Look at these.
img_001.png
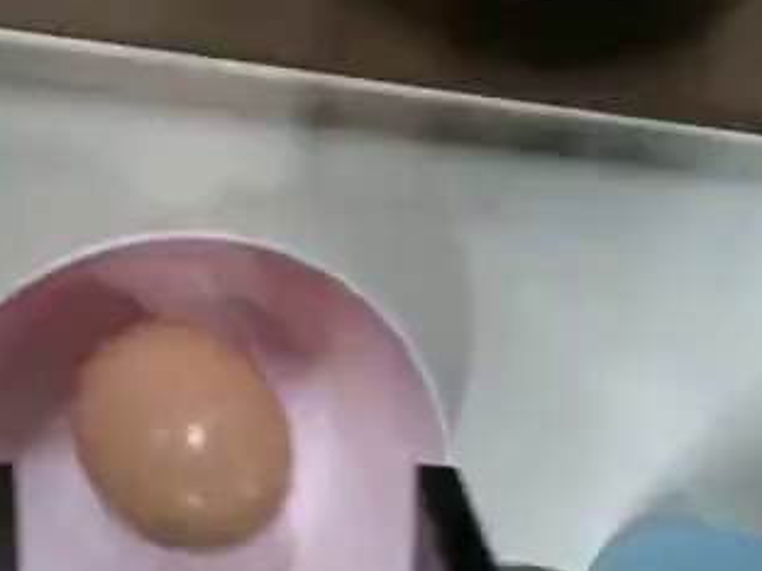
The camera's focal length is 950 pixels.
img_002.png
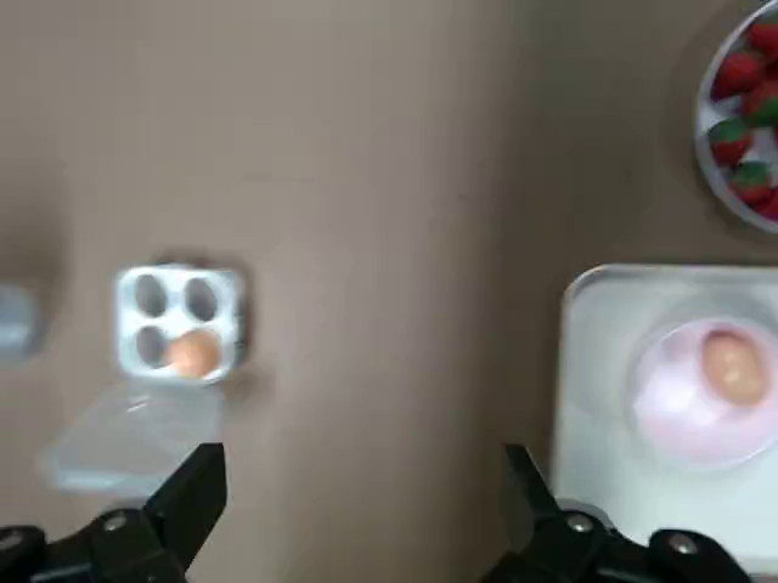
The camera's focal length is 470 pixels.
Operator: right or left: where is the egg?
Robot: Left
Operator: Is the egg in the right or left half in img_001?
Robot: Left
